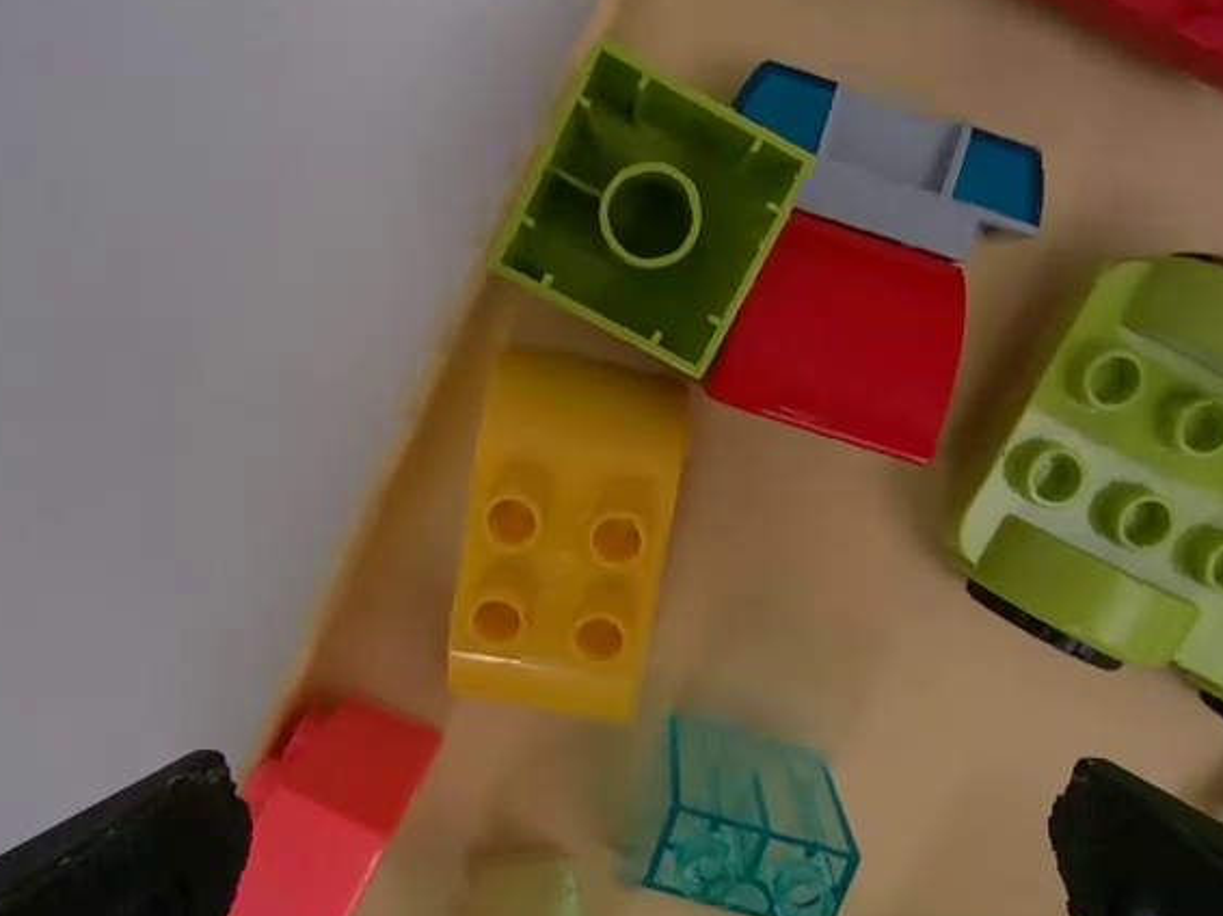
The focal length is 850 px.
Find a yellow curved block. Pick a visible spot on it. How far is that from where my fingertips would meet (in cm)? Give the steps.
Where the fingertips would meet: pixel (647, 804), depth ≈ 9.5 cm
Yellow curved block: pixel (558, 510), depth ≈ 13.3 cm
Forward = object depth − fingertip depth = 13.3 − 9.5 = 3.8 cm
Right of the fingertips ≈ -1.4 cm
Down from the fingertips ≈ -3.3 cm
Total distance = √(forward² + right² + down²) = √(3.8² + (-1.4)² + (-3.3)²) = 5.2 cm
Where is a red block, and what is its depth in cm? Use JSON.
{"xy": [336, 839], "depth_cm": 13.4}
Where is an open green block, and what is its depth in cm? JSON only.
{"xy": [653, 210], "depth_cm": 11.7}
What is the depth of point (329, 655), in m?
0.158
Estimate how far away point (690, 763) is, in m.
0.149
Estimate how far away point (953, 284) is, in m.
0.123
